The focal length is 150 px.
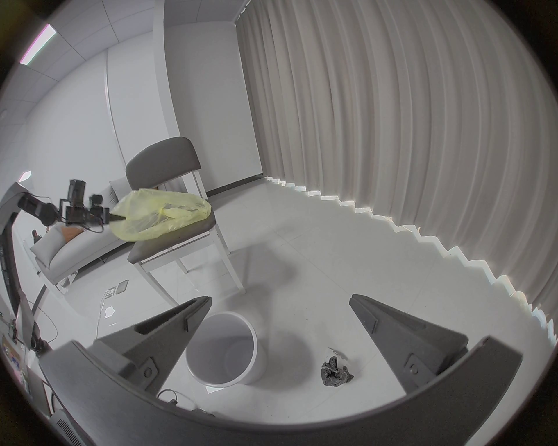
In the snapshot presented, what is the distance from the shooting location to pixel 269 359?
44.9 centimetres

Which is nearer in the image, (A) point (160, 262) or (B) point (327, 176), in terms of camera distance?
(A) point (160, 262)

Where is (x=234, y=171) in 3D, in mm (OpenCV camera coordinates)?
(-701, -844, 2339)

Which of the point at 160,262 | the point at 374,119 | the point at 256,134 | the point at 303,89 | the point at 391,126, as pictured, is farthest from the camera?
the point at 256,134

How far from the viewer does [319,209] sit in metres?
1.353

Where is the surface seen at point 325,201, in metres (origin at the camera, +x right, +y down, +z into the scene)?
(0.488, -0.221, 1.482)

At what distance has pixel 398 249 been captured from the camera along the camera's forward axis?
2.498 ft

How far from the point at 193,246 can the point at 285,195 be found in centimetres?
139.4

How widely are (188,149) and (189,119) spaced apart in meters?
1.689

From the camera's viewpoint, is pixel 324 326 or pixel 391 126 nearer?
pixel 324 326

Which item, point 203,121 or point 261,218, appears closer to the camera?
point 261,218

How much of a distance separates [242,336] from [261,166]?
2.481 meters

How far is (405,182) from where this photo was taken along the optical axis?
2.491 ft

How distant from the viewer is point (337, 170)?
1283 millimetres

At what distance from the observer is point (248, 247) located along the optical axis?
106.0 centimetres

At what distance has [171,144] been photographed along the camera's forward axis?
23.83 inches

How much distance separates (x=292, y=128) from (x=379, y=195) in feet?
3.769

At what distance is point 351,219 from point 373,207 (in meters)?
0.206

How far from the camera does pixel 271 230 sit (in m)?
1.194

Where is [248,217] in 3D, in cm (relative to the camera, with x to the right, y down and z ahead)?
(-28.5, -5.1, 145.1)

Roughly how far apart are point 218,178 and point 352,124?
1998mm

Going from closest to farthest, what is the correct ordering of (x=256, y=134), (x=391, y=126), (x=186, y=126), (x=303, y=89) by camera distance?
(x=391, y=126) < (x=303, y=89) < (x=186, y=126) < (x=256, y=134)

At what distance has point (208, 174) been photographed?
214.9 centimetres
